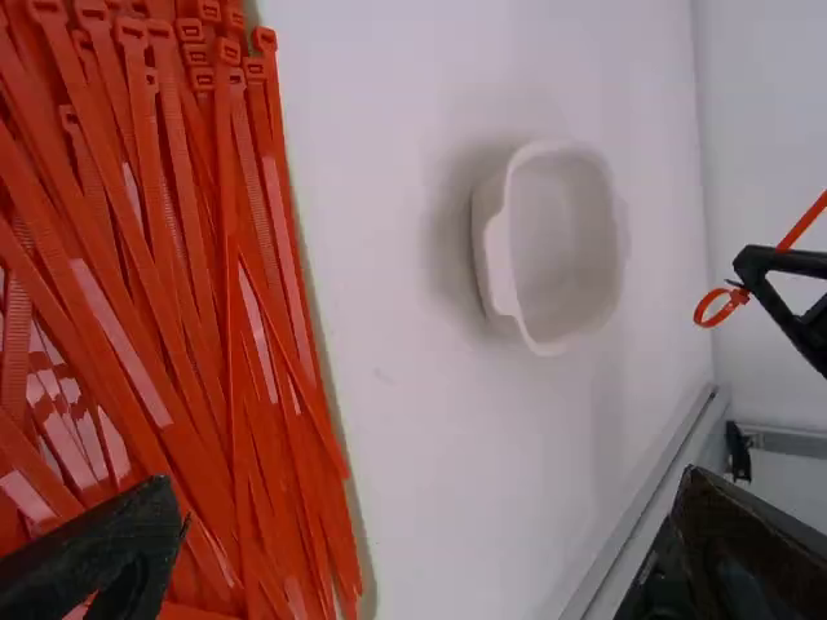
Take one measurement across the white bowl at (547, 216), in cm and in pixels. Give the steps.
Physical size ≈ 14.6 cm
Edges: (542, 143), (559, 353)
Apparent size = √((559 - 542)² + (353 - 143)²) = 211 px
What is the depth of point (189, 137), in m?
0.186
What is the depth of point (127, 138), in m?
0.169
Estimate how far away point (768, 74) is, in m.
0.790
